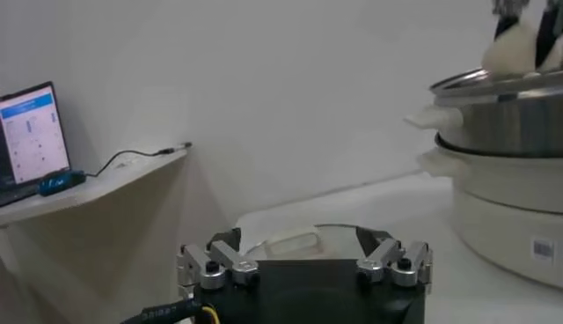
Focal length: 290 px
the spot at (115, 111) camera range ... 740 millimetres
farther target (the spot at (466, 69), the steamer at (510, 142)) ... the spot at (466, 69)
measured distance the spot at (374, 27) to the steamer at (510, 142) ... 450 millimetres
the spot at (235, 165) depth ... 743 millimetres
closer one (the spot at (374, 27), the spot at (123, 126)) ... the spot at (374, 27)
the spot at (153, 236) camera distance ... 816 millimetres
